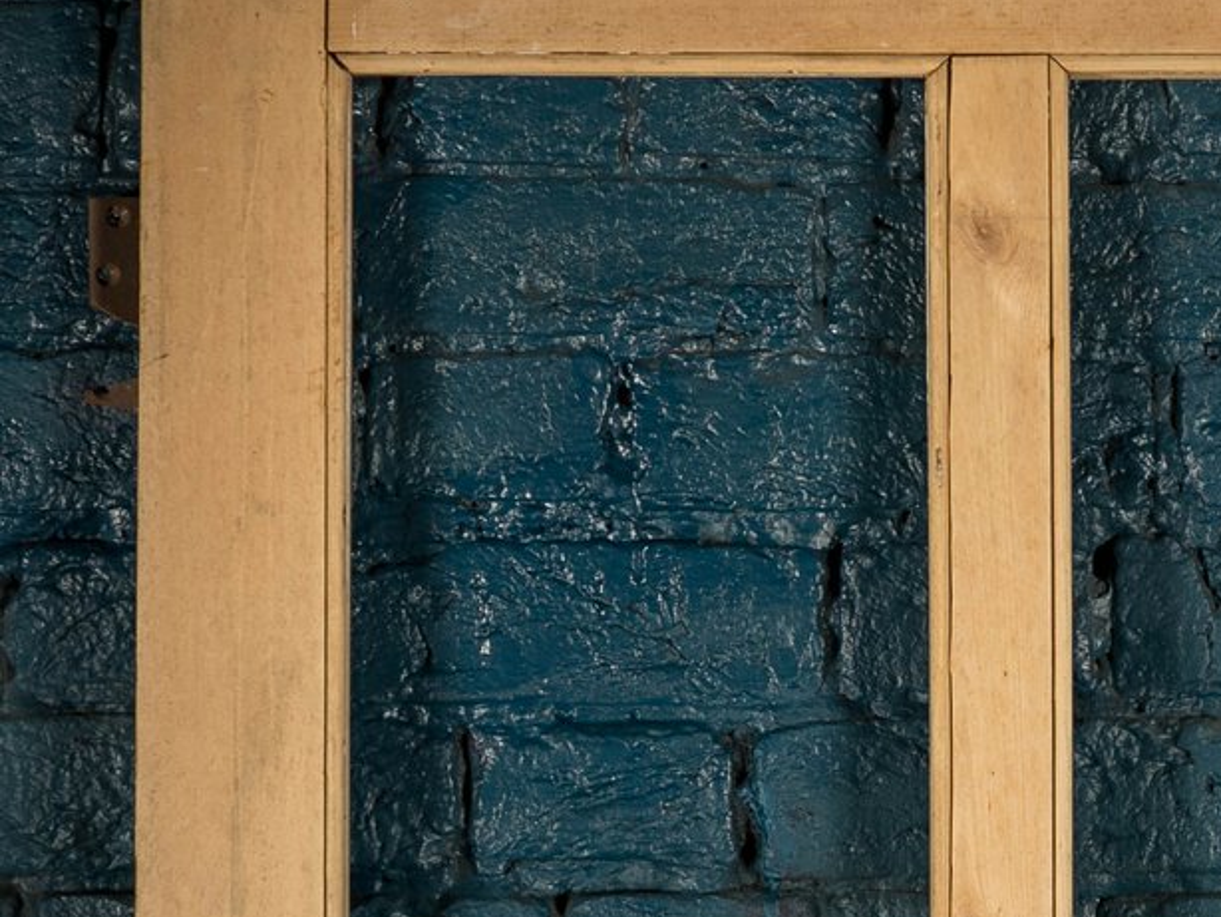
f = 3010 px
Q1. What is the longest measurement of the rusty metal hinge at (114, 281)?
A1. 0.3 feet.

